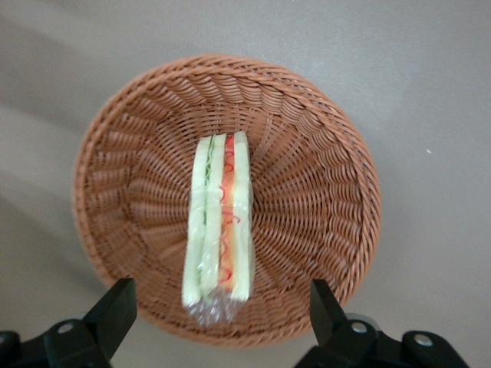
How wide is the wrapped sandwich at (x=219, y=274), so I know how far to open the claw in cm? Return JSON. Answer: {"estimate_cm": 4.9}
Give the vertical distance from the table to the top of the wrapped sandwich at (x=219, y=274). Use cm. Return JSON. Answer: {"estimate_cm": 13.3}
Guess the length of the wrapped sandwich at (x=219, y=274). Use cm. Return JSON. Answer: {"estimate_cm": 15.7}
